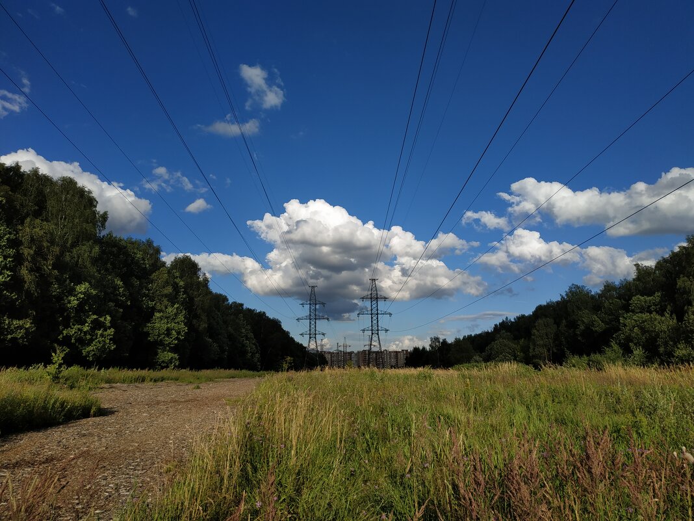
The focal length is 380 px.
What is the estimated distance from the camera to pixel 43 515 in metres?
2.88

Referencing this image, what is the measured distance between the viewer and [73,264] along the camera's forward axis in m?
29.5

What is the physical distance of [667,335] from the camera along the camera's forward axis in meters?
42.4

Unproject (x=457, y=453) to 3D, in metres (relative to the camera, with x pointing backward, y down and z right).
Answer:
(-2.81, 1.43, 0.82)

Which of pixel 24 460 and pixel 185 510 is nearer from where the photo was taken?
pixel 185 510

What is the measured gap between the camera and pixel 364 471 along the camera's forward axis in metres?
4.20

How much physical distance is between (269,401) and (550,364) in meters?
14.2

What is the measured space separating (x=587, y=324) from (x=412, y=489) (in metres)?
76.1

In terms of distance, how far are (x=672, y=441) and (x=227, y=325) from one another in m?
71.1

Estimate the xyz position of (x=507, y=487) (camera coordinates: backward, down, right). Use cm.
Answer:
(-300, 180, 127)

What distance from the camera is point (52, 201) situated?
3125cm

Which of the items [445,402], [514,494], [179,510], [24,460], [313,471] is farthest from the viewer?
[445,402]

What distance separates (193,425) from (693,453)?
7.84m

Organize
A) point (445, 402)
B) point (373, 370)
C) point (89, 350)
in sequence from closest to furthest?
point (445, 402)
point (373, 370)
point (89, 350)

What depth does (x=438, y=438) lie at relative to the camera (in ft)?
15.4

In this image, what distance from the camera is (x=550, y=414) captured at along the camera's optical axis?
688cm

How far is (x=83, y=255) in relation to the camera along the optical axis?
31.0 m

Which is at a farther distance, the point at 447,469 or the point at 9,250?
the point at 9,250

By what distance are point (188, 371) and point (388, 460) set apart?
25107 millimetres

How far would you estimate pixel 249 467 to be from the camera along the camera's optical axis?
13.1 ft

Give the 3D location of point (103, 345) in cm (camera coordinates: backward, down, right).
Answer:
(-2831, 636, -1818)

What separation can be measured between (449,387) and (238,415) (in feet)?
22.4

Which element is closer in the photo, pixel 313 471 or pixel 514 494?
pixel 514 494
